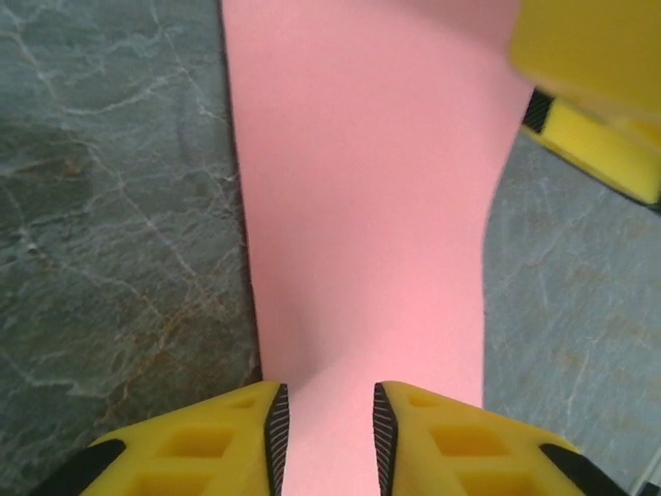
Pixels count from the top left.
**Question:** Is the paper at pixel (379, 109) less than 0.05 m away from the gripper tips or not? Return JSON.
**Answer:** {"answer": false}

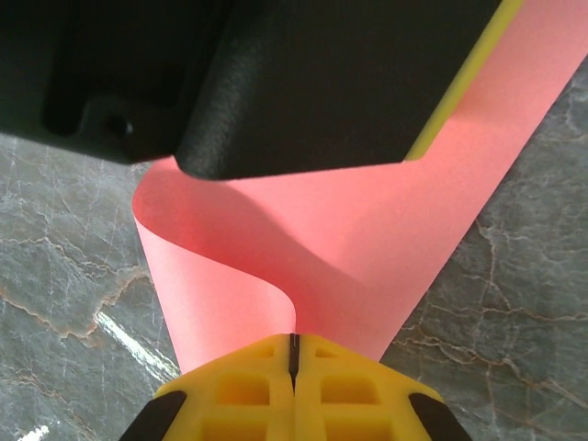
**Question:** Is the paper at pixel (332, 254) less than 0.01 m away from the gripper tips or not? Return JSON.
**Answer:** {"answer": false}

